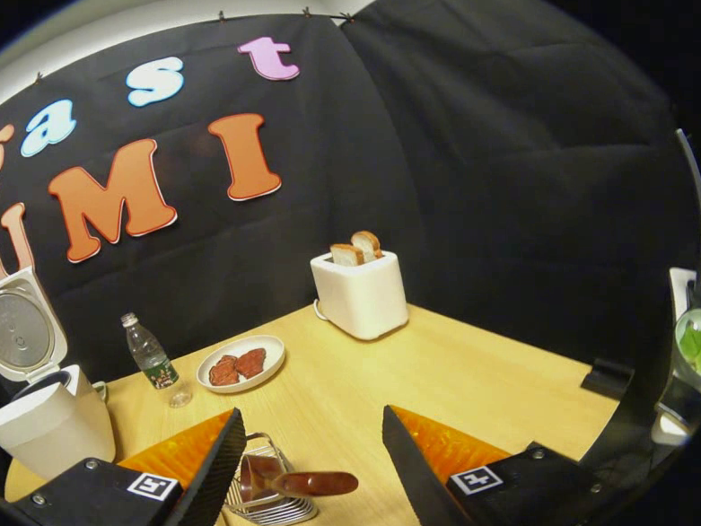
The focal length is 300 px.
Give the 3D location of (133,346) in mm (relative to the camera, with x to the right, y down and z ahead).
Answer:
(-369, 157, 368)

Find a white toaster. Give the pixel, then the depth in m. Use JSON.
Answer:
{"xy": [359, 293], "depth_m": 0.473}

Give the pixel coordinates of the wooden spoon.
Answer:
[305,483]

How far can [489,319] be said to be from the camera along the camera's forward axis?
0.827 meters

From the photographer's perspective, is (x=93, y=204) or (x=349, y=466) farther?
(x=93, y=204)

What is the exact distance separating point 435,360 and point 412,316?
0.166 m

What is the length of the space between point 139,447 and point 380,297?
52.1 cm

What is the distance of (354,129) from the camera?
84.0cm

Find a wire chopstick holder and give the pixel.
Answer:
(274,504)

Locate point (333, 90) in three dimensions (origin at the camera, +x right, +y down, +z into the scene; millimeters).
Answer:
(-30, -654, 792)

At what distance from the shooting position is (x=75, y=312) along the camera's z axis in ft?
1.707

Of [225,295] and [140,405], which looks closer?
[140,405]

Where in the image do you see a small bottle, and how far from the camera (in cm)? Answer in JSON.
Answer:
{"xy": [150, 351], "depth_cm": 38.2}

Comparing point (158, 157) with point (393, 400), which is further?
point (158, 157)

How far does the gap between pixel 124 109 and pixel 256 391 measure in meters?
0.918

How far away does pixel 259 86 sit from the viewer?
700 millimetres

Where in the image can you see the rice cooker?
(49, 423)

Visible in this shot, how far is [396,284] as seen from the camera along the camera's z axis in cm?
49.4

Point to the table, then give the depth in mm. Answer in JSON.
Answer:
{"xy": [449, 378], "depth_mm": 362}

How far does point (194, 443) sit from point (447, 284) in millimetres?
948

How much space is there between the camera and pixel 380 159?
0.899 metres

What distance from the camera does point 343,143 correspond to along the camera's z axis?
2.725ft

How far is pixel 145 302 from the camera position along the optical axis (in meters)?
0.630
